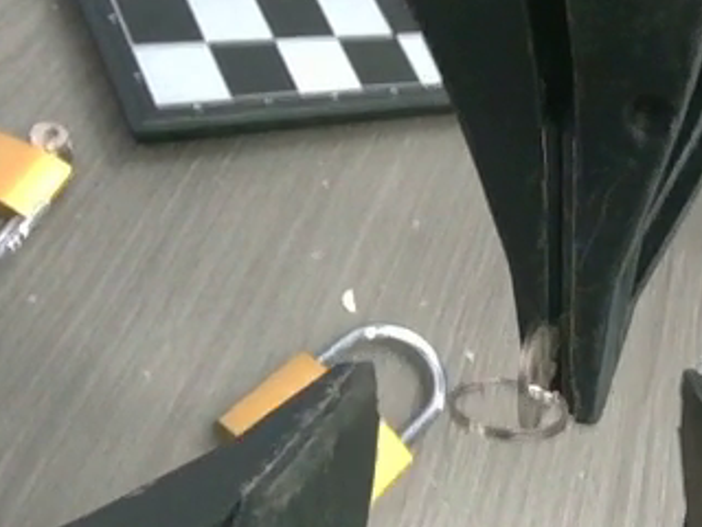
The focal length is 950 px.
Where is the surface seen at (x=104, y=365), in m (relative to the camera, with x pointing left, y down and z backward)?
(0.094, 0.040, -0.400)

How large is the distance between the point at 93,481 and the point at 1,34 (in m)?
0.22

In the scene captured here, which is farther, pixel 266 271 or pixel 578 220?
pixel 266 271

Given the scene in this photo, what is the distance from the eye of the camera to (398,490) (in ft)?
1.33

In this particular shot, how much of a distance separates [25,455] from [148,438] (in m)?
0.04

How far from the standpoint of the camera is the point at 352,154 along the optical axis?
1.653ft

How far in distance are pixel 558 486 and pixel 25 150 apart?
0.27m

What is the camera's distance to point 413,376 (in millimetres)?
440

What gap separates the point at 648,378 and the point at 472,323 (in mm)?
101

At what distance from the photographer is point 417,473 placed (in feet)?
1.36

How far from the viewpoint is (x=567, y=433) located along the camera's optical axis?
0.45 meters

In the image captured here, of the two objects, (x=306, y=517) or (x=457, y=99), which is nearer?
(x=306, y=517)

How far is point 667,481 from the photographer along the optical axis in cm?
44.9

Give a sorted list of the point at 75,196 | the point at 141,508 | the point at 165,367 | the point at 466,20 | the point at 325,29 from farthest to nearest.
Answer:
the point at 325,29
the point at 75,196
the point at 165,367
the point at 466,20
the point at 141,508

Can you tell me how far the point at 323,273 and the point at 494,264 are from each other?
0.307 feet

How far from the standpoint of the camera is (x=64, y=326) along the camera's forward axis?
405 millimetres

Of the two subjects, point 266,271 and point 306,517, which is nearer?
point 306,517

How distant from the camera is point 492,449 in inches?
16.97

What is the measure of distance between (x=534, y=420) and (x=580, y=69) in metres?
0.07

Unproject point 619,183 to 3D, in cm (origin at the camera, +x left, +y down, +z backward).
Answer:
(-4.6, -1.4, -15.6)

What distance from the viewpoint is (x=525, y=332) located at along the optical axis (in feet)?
0.61

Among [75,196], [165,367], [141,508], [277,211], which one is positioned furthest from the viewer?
[277,211]

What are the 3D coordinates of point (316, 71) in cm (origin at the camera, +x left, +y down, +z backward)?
(1.5, -9.8, -49.9)
